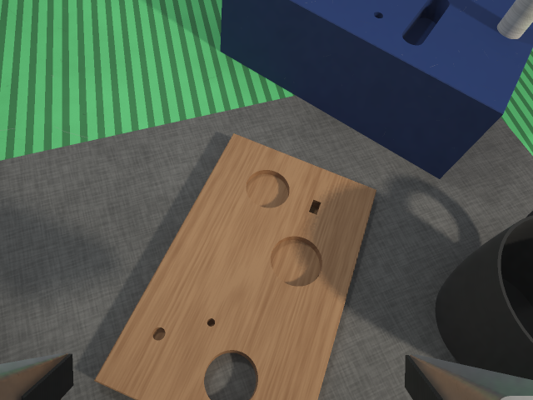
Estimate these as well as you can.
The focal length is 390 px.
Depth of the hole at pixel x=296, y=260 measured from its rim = 0.006 metres
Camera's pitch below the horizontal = 60°
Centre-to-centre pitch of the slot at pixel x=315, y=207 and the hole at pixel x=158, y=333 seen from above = 0.116 metres
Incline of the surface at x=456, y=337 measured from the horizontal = 82°
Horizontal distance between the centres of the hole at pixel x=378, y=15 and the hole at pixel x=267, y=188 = 0.117 metres
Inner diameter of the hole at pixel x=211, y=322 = 0.004 metres
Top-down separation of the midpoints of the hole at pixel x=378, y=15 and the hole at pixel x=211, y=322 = 0.204 metres
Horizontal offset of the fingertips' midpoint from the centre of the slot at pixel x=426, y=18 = 0.243 metres
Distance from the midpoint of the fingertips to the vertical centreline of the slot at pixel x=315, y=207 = 0.113 metres
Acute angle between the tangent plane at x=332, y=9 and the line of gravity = 90°
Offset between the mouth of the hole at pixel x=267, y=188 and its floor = 0.005 metres
